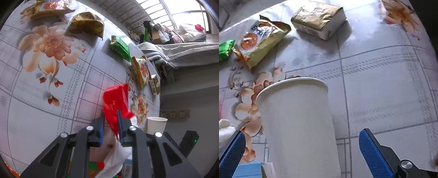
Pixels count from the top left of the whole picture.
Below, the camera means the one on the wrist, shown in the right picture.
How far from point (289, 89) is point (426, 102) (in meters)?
0.140

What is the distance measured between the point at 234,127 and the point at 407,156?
0.222m

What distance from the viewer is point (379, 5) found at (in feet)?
0.785

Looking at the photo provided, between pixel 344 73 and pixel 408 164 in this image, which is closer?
pixel 408 164

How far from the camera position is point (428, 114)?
5.69 inches

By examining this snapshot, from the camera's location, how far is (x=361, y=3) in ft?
0.832

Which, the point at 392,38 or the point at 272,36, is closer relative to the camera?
the point at 392,38

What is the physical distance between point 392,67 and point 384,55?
0.020 metres

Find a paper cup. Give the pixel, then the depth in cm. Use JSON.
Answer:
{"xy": [298, 132], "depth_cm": 11.6}

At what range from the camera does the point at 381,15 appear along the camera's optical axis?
22.6cm

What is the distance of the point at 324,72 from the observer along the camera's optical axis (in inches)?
8.04

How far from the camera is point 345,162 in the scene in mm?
145

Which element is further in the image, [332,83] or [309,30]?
[309,30]

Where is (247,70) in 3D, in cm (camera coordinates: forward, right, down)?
(25.1, -13.8, -3.2)

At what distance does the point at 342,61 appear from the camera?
0.205 meters

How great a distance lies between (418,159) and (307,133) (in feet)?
0.357

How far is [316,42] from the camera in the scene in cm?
23.5

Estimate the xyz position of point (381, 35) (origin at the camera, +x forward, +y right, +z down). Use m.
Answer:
(0.207, 0.076, -0.073)
